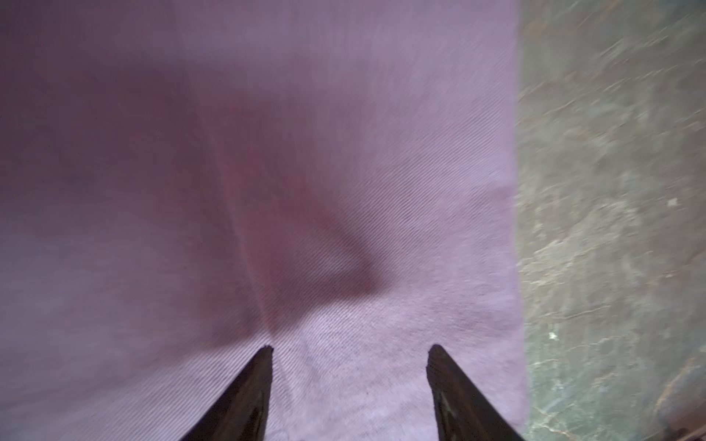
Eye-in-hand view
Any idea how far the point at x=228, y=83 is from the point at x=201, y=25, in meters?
0.022

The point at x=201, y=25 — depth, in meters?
0.101

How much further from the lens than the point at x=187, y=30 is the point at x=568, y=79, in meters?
0.052

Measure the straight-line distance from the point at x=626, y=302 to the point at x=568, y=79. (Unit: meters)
0.186

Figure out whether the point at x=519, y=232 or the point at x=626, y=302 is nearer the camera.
point at x=519, y=232

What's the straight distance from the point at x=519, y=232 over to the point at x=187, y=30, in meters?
0.207

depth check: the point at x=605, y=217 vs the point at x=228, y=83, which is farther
point at x=605, y=217

